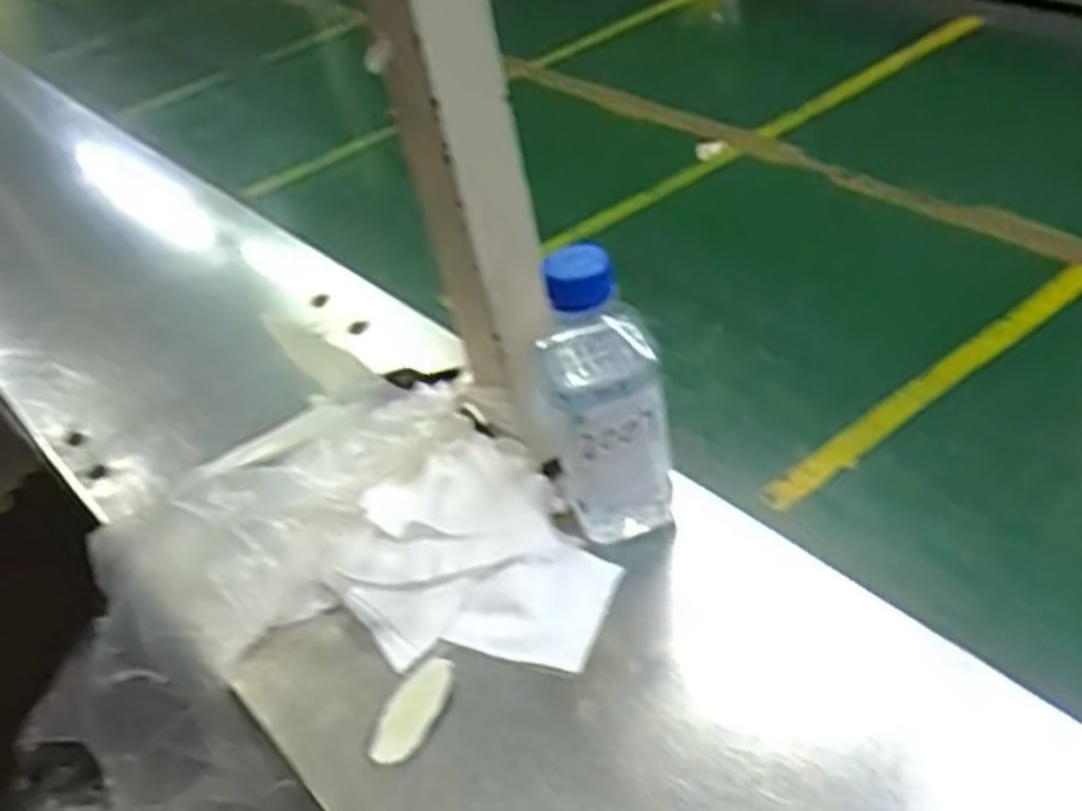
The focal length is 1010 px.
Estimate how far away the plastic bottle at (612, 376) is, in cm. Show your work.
Edges: (576, 243), (635, 539)
Actual size ≈ 15.9 cm
Size in pixels = √((635 - 576)² + (539 - 243)²) = 302 px
Distance = focal length × actual size / size in pixels = 1010 × 15.9 / 302 = 53.2 cm
